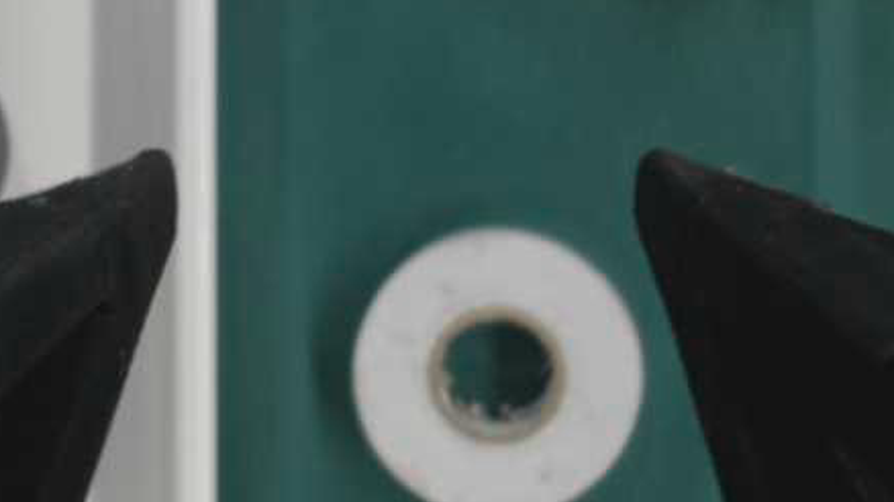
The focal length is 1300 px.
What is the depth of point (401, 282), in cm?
34.5
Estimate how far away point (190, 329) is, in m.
0.327
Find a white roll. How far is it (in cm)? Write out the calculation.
Pixel: (521, 464)
Edges: (369, 311), (626, 439)
Span in the image = √((626 - 369)² + (439 - 311)²) = 287 px
True span ≈ 7.6 cm
Distance = focal length · true span / span in the image = 1300 · 7.6 / 287 = 34.4 cm
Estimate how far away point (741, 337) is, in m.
0.131
